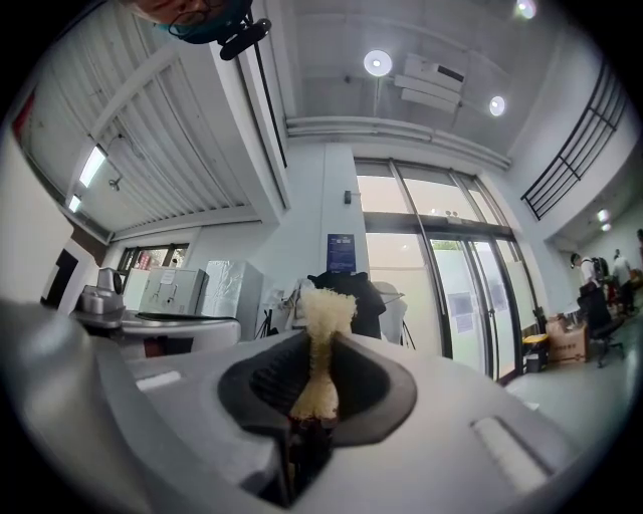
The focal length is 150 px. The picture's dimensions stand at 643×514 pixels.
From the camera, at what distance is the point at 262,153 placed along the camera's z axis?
1249 mm

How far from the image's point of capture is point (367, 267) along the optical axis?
151.4 cm

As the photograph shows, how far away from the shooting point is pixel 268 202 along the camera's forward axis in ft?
5.042

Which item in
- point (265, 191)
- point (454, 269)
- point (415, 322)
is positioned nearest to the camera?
point (265, 191)

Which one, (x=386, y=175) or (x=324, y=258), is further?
(x=386, y=175)

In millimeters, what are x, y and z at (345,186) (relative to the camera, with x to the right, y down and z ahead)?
(323, -1054, 2109)

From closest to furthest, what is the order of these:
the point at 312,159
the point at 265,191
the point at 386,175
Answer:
the point at 265,191 < the point at 312,159 < the point at 386,175

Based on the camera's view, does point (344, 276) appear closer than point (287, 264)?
Yes

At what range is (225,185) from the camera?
1.609 metres

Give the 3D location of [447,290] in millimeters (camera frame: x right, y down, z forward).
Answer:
(1695, 458, 1699)

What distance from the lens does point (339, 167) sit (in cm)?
235.1

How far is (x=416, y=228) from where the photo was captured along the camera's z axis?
2124mm

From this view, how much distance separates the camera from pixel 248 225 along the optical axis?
188.5cm

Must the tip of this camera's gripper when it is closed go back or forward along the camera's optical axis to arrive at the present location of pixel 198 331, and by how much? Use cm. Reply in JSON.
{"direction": "back", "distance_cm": 1.9}

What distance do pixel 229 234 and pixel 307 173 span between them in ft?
5.122

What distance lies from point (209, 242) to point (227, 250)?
0.392 m

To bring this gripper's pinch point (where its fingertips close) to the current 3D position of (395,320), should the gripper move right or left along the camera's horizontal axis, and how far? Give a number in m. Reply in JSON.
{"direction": "right", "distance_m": 0.565}

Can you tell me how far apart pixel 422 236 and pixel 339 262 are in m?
1.450

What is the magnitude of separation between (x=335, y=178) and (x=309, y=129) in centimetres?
161.8

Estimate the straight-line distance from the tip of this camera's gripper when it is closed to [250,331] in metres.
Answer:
1.435

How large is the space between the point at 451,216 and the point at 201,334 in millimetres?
3163

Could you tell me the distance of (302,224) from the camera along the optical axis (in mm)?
1831

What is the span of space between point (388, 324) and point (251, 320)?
1179 mm

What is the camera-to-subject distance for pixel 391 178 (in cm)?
279.5

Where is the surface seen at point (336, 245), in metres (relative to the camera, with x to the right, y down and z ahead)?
(0.141, -0.129, 1.658)

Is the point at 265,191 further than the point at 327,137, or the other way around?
the point at 327,137

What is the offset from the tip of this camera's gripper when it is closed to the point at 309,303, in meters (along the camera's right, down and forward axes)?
(-0.002, -0.020, -0.004)
